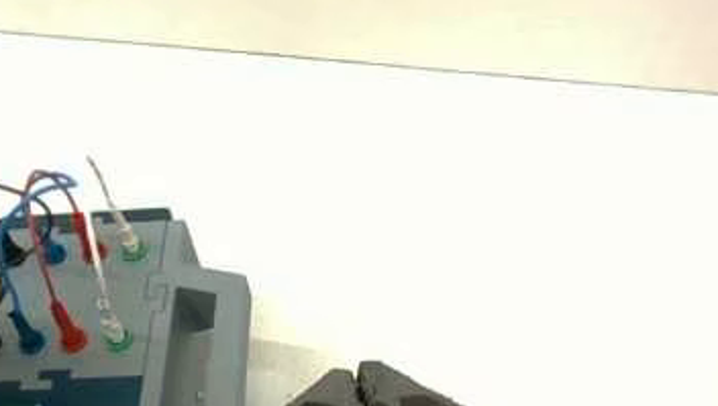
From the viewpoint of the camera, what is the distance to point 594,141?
24.38 inches

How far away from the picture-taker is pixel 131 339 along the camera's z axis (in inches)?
16.74

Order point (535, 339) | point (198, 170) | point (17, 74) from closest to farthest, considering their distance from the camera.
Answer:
point (535, 339) → point (198, 170) → point (17, 74)

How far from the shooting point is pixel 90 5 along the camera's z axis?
2.331 feet

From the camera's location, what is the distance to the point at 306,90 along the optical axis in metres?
0.674

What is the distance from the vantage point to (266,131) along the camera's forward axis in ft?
2.120

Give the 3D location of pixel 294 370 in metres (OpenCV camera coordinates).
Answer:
(-0.039, 0.099, 0.509)

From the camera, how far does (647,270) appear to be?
21.40 inches

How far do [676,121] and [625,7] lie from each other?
0.291 feet

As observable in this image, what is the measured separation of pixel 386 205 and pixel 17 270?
245 mm

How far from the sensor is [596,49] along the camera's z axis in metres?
0.641

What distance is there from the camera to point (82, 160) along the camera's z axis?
63.9 centimetres

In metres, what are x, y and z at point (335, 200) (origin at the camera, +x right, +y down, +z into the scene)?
(-0.017, -0.001, 0.596)

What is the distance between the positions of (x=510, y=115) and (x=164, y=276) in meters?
0.302

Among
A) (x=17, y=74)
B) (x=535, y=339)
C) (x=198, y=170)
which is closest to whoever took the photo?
(x=535, y=339)

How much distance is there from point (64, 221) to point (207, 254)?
0.114 meters

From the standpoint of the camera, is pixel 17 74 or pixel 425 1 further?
pixel 17 74

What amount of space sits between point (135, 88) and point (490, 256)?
32.0 cm

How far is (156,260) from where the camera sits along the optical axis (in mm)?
459

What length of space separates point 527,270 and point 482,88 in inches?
6.78

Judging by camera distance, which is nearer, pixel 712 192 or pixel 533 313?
pixel 533 313

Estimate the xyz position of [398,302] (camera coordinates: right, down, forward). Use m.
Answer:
(0.024, 0.062, 0.537)
